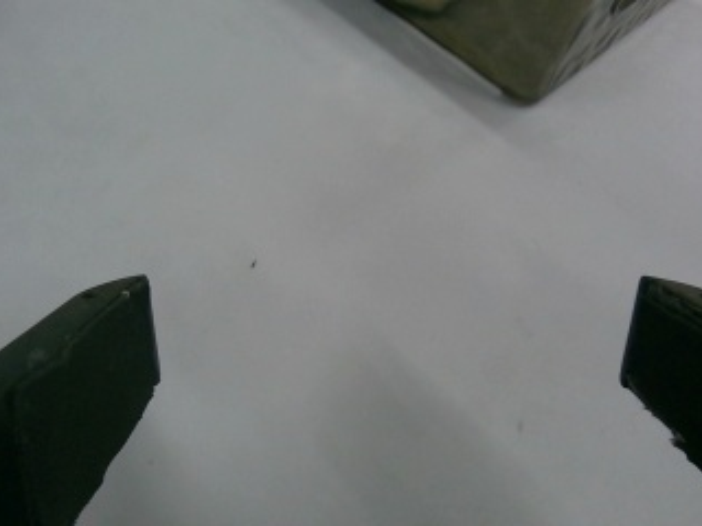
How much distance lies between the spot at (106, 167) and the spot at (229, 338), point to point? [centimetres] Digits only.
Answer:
8.4
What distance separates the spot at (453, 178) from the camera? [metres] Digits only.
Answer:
0.187
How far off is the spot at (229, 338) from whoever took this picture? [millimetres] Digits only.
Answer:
150
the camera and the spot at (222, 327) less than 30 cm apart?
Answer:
Yes
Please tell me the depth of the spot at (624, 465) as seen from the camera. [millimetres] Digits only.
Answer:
143
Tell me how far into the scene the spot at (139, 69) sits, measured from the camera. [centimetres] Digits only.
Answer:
20.1
